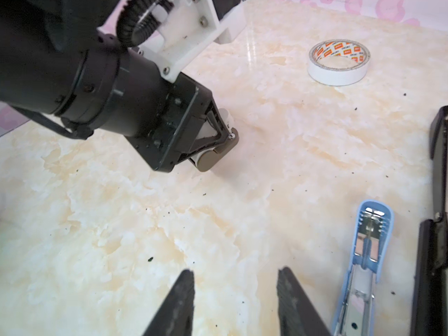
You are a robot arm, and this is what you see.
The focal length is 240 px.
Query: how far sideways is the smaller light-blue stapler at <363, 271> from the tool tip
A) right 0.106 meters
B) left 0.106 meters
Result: A)
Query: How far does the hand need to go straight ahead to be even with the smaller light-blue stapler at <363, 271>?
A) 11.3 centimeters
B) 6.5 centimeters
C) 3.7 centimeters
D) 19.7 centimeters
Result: B)
